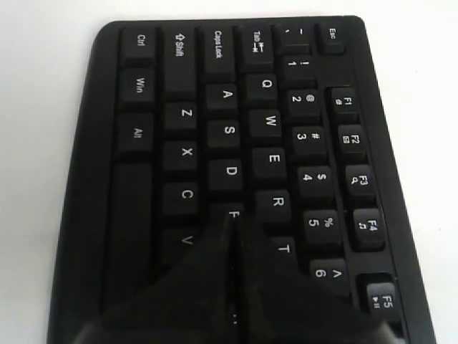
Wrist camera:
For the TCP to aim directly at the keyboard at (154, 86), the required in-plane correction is 3.5 cm left and 4.7 cm up.
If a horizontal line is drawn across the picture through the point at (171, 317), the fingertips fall above it.
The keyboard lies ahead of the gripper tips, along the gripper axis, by 6.4 cm.
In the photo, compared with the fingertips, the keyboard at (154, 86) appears higher.
